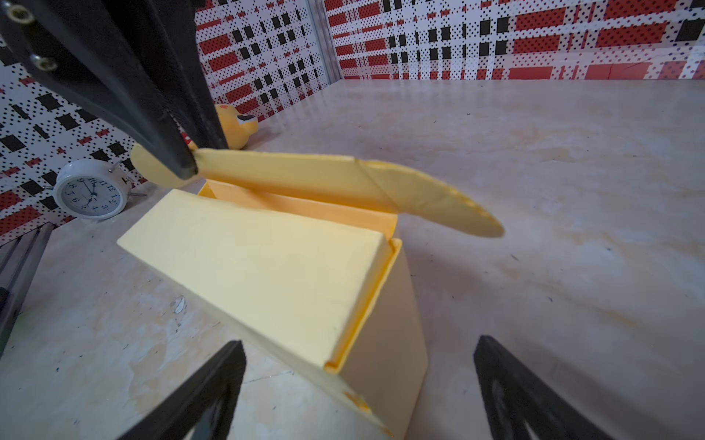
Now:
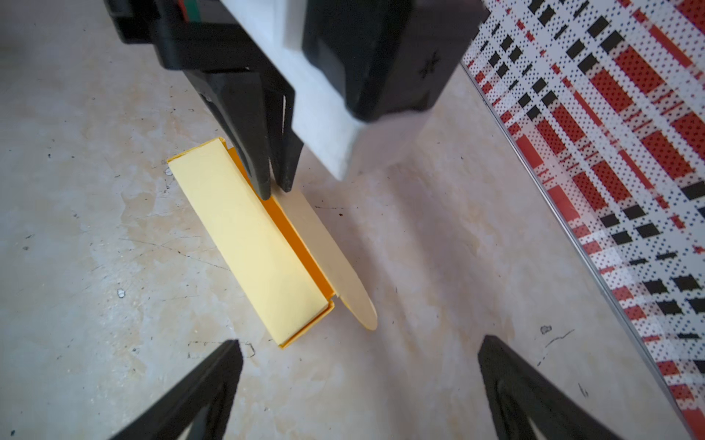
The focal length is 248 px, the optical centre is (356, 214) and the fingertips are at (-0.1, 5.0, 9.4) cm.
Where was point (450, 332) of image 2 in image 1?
[651, 254]
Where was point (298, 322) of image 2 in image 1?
[349, 301]
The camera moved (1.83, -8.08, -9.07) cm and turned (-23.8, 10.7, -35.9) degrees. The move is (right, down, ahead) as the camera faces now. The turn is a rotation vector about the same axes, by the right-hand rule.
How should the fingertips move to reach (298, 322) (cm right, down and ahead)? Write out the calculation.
Match in image 1: (349, 301)
Lens distortion: small
With the camera's turn undone = (349, 301) rotated by (23.8, -10.7, 35.9) degrees = (287, 167)
Parallax in y = 167 - 322 = -155 px
Pixels from centre = 167 - 214 = -47 px
Depth = (focal length * move down - pixels from centre * move ahead) / parallax = (248 * (-8.08) - (-47) * (-9.07)) / (-155) = (-2003.84 - 426.29) / (-155) = -2430.13 / (-155) = 15.7 cm
Right of the camera: about -3.7 cm
Down from the camera: about 6.4 cm
Offset = (right, down, depth) - fingertips = (-3.7, 6.4, 15.7) - (-0.1, 5.0, 9.4) = (-3.6, 1.4, 6.3) cm
Is that point where the fingertips would close? no
